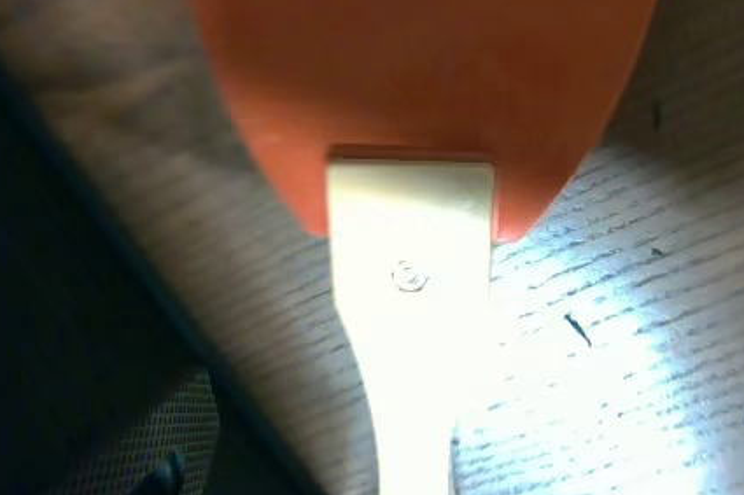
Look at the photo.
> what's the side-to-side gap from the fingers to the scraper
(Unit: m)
left 0.015 metres
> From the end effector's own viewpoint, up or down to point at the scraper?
up
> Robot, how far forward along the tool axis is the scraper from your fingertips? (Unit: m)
0.028 metres
